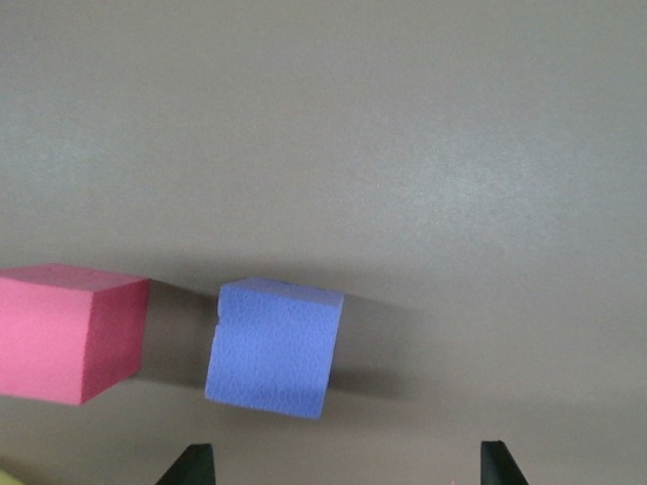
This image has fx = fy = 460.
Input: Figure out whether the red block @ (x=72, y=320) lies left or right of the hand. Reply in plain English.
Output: Pretty sure it's left.
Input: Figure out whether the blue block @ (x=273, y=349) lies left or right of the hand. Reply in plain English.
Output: Pretty sure it's left.
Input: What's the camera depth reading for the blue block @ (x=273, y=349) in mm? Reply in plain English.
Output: It's about 226 mm away.
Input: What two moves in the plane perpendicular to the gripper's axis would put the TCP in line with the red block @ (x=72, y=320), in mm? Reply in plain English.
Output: Shift 137 mm left and 35 mm up.
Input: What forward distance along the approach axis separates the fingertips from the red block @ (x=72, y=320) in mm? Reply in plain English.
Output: 61 mm ahead.
